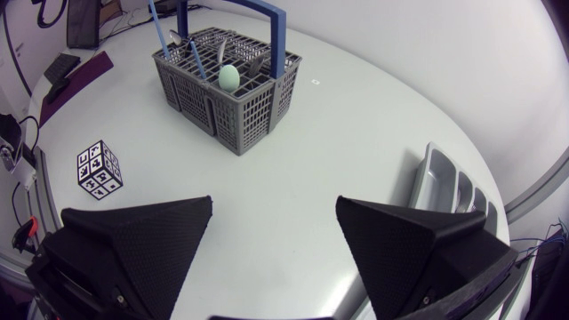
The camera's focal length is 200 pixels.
### the depth at the basket at (226, 93)?
Roughly 8.6 in

### How far apart, point to point, are the basket at (226, 93) and the point at (374, 109)?
Roughly 14.1 in

### How far are the point at (240, 274) and the point at (231, 47) from each other?
Roughly 13.2 in

### Which is farther away in this picture, the point at (240, 274) or the point at (348, 179)?
The point at (348, 179)

### Distance, the point at (340, 146) to the point at (273, 31)?
Roughly 9.1 in

### What's the camera depth reading for the point at (231, 47)?
Roughly 11.7 in

### How far into the scene is the point at (374, 109), counting from the camera?
Roughly 16.9 in

### what's the gap in depth from the point at (273, 31) to the point at (385, 49)
Roughly 12.9 in

